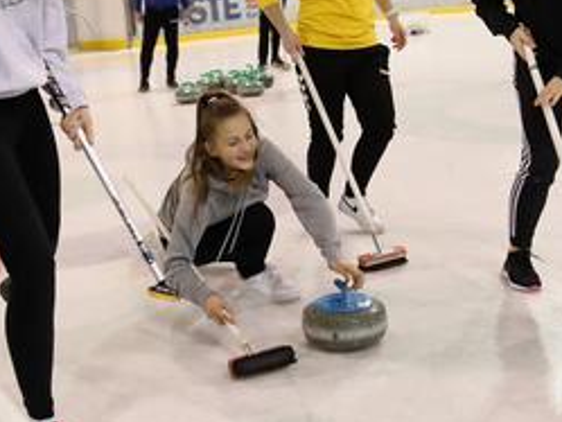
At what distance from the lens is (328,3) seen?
4.10 meters

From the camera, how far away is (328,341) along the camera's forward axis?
3063mm

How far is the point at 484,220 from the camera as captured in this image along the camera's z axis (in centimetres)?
439

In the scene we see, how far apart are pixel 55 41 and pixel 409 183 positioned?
287cm

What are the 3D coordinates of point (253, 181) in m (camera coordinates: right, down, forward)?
(-0.09, -0.09, 3.44)

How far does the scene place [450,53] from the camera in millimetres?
10115

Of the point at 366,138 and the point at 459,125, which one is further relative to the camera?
the point at 459,125

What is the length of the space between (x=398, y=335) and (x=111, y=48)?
1147 cm

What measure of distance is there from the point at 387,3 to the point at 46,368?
8.59 ft

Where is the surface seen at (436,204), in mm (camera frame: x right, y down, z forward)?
(678, -29, 4685)

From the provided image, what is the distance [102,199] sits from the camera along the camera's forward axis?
5.28m

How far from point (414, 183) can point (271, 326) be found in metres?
1.87

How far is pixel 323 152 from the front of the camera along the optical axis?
4.26 meters

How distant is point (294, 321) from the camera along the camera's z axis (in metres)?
3.42

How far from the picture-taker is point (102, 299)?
376cm

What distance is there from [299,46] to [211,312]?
1569 millimetres

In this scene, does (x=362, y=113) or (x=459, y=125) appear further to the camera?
(x=459, y=125)

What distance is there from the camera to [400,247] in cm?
402

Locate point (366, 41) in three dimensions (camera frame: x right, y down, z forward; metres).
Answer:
(0.33, -0.65, 4.14)

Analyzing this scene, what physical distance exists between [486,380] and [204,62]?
887cm
